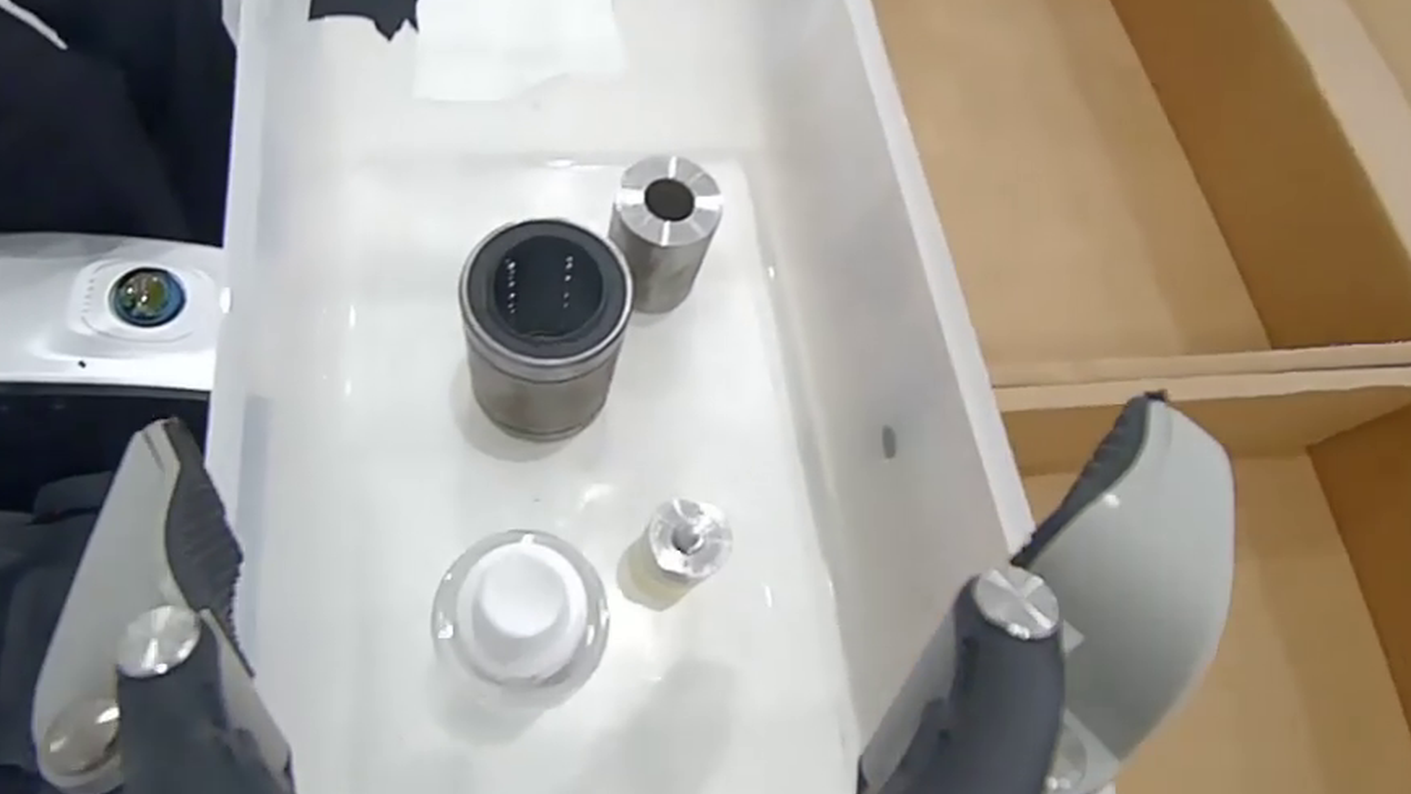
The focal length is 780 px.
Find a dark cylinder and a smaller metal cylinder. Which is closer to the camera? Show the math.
Dark cylinder: pixel (548, 341), depth ~ 22.4 cm
Smaller metal cylinder: pixel (664, 229), depth ~ 26.3 cm
Compare the depths: 22.4 < 26.3
Closer: dark cylinder
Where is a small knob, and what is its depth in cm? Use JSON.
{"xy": [682, 543], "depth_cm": 22.7}
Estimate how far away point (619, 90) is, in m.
0.297
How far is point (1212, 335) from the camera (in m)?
0.327
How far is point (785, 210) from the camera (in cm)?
31.7
